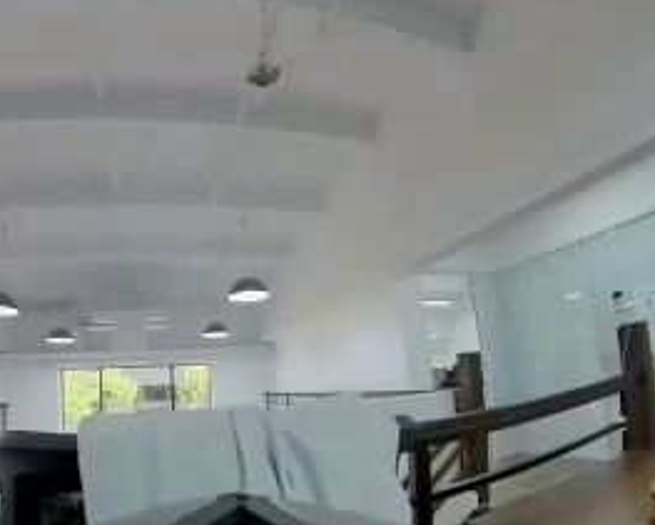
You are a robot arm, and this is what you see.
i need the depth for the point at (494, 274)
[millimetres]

Maybe 5281 mm.

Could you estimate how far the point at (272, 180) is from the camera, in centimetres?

Looks like 484.8 cm.

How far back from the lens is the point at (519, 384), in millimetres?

Roughly 4868 mm.

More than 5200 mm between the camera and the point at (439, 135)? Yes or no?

no

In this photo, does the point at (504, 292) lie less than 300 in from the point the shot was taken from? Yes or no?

yes

